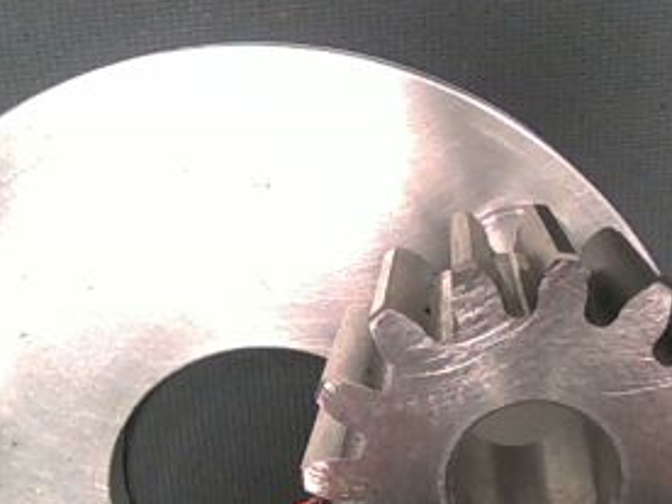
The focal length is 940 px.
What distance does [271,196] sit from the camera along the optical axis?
0.134 m

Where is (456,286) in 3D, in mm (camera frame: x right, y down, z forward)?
(10, 3, 79)

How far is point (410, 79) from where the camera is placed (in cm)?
12.8

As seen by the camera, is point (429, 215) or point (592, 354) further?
point (429, 215)

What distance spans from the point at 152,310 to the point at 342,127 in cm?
3.9

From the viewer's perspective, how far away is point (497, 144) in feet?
0.425

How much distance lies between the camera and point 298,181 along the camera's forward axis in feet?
0.436

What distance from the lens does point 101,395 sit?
0.144 metres

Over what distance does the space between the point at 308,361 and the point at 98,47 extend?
0.055 meters

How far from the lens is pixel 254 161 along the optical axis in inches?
5.22

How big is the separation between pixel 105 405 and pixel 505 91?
7.5 cm

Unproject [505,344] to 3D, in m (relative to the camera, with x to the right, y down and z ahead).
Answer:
(0.014, 0.008, 0.077)

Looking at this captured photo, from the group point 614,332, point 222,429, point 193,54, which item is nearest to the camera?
point 614,332

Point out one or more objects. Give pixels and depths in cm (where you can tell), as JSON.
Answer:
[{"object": "disc", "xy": [86, 315], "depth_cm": 14.0}, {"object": "gear", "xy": [529, 483]}]

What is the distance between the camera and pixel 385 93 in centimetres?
12.9

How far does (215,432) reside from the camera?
0.152 metres

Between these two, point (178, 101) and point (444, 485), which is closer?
point (444, 485)
